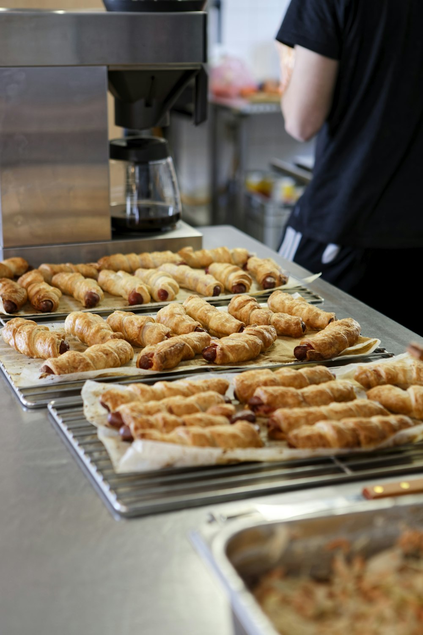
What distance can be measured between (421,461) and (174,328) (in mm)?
626

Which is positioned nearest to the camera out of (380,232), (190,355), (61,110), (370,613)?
(370,613)

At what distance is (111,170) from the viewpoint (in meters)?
2.05

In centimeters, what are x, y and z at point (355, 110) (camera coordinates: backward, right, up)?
(-214, 42, 61)

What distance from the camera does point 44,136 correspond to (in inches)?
73.6

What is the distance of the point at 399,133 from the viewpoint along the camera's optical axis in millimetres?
2139

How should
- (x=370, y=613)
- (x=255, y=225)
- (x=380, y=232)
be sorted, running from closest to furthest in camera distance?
(x=370, y=613) → (x=380, y=232) → (x=255, y=225)

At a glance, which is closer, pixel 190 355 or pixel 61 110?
pixel 190 355

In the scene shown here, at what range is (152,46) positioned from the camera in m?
1.84

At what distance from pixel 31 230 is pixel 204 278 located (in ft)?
1.67

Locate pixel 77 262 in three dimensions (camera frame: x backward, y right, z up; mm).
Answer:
(-1989, -370, 151)

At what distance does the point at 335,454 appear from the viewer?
3.38ft

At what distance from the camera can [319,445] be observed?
1020mm

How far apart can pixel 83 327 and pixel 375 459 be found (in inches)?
26.6

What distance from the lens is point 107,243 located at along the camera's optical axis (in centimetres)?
200

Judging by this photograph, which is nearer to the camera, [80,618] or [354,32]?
[80,618]

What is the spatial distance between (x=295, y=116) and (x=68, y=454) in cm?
150

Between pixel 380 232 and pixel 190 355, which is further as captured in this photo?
pixel 380 232

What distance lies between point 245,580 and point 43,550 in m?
0.25

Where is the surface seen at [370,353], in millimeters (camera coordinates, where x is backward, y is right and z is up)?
(-1406, 309, -70)

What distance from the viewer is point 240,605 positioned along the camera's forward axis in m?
0.67

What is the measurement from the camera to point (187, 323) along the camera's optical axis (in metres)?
1.49

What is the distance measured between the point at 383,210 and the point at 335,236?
0.16 meters
